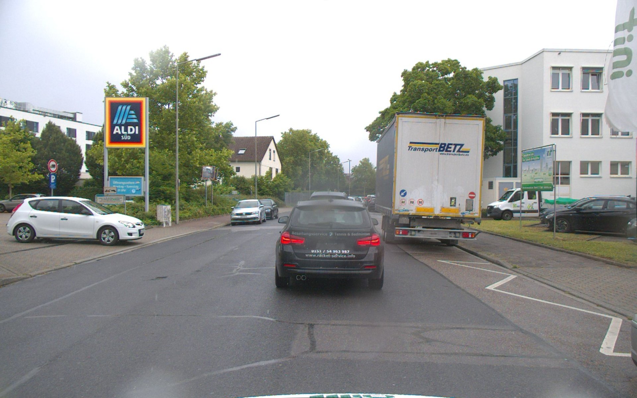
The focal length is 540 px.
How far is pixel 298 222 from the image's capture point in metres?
8.12

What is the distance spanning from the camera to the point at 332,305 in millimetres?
7596

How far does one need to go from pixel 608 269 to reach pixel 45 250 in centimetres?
1472

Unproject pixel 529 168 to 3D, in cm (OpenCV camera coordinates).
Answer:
(814, -103, 2120)

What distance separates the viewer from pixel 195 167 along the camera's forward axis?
37.9 metres

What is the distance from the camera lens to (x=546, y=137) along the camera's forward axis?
4354 centimetres

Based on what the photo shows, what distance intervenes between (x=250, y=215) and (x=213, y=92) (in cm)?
1410

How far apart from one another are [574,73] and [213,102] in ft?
94.9

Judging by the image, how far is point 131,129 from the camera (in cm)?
2741

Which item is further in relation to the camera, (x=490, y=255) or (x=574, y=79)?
(x=574, y=79)

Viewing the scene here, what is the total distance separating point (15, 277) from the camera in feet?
35.6

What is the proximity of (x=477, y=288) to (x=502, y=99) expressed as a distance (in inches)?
1688

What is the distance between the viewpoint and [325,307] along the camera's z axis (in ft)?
24.3

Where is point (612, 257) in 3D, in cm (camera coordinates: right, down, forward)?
(689, 141, 1277)

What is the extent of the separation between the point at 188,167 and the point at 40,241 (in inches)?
846

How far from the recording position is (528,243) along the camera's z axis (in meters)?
17.3

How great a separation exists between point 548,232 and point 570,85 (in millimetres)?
27260

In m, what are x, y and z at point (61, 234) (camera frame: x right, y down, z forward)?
(-8.53, 1.21, 17.42)

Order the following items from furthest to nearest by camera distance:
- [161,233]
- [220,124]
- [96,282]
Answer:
[220,124] → [161,233] → [96,282]

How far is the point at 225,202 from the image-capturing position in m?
50.1

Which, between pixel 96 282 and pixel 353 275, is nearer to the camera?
pixel 353 275

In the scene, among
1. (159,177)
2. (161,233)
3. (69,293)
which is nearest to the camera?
(69,293)

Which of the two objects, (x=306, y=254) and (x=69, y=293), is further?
(x=69, y=293)
